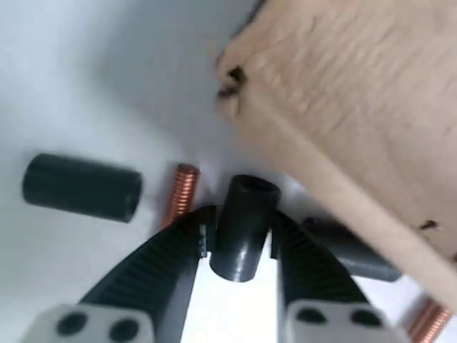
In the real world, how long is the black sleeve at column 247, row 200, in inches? Around 1.4 in, longest side.
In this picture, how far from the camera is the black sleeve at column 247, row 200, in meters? That's 0.103 m.
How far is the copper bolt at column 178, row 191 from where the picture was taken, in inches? Around 4.2 in.
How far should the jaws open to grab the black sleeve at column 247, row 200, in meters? Looks like 0.017 m.
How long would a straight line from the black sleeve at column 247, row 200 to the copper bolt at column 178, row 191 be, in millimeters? Around 23 mm.
